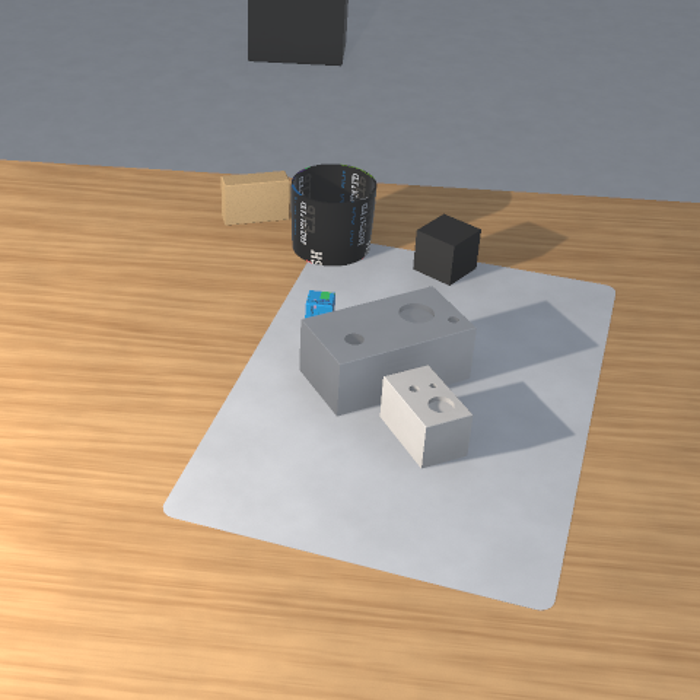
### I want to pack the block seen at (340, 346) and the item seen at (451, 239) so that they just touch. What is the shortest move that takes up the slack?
85 mm

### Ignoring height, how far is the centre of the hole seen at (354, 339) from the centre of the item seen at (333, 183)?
229 mm

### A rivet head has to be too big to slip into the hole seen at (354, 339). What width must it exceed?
16 mm

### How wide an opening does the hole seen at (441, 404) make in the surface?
20 mm

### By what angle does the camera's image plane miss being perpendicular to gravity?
54°

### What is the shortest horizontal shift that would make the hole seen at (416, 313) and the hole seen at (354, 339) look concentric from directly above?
65 mm

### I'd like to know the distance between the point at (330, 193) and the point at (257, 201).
73 mm

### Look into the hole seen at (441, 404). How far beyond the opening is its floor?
4 mm

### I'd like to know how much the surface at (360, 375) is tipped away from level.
90°

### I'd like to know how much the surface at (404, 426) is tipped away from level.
90°

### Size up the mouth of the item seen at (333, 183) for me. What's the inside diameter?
75 mm

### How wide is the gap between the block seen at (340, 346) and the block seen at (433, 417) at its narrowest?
14 mm

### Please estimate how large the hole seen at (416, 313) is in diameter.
29 mm

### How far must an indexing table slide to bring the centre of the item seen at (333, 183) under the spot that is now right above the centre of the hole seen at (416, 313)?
201 mm

